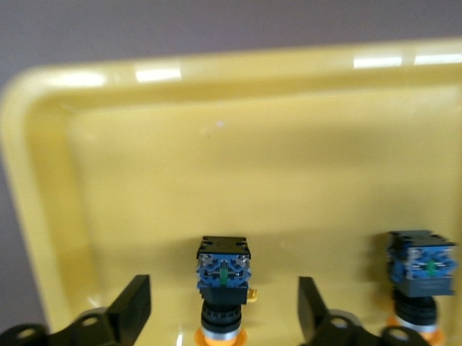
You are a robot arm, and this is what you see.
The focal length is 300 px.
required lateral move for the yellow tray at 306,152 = right
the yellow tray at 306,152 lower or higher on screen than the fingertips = higher
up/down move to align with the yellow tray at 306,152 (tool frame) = up by 2.9 inches
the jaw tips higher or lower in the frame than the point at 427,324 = higher
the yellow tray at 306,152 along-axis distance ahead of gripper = 2.1 inches
